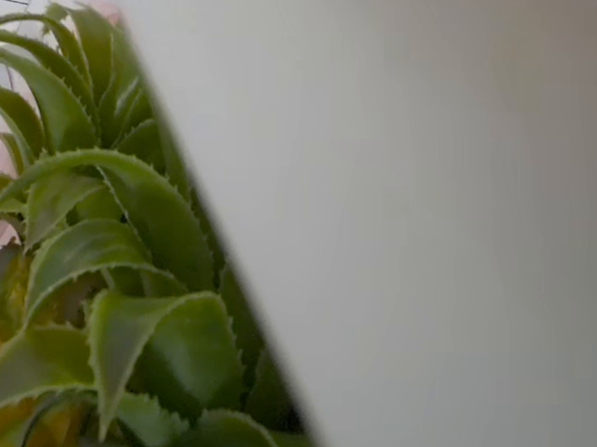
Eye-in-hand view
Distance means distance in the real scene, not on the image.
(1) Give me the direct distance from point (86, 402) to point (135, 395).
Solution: 0.5 inches.
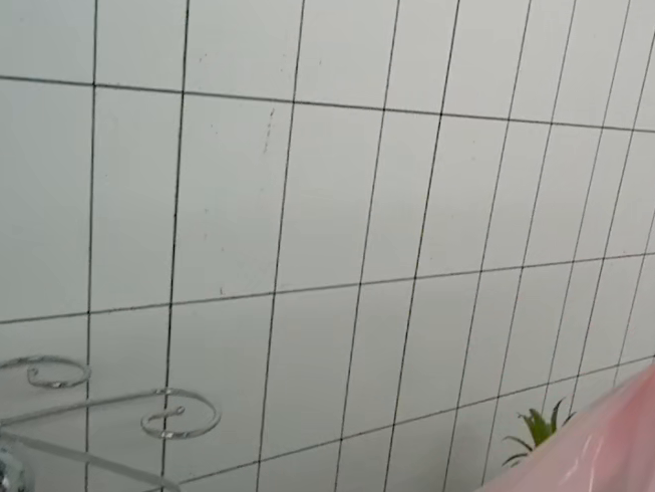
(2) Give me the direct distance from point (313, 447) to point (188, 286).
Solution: 8.4 inches.
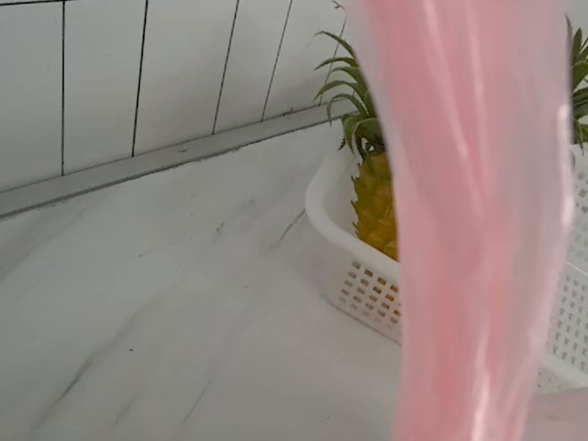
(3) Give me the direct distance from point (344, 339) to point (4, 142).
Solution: 11.3 inches.
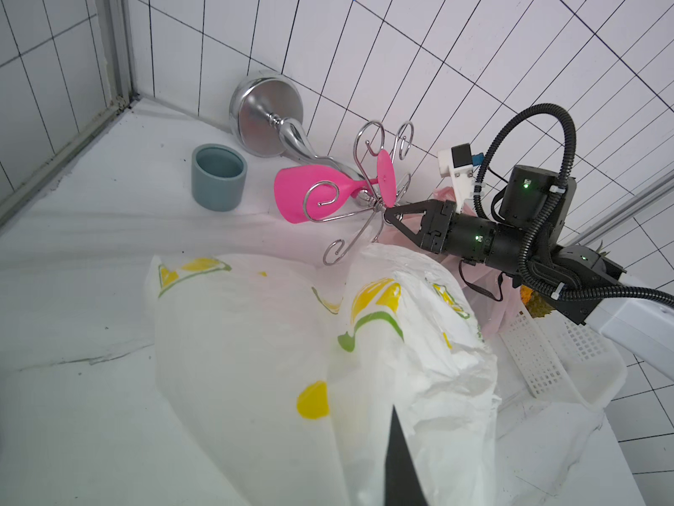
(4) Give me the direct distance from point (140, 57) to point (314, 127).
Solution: 12.9 inches.
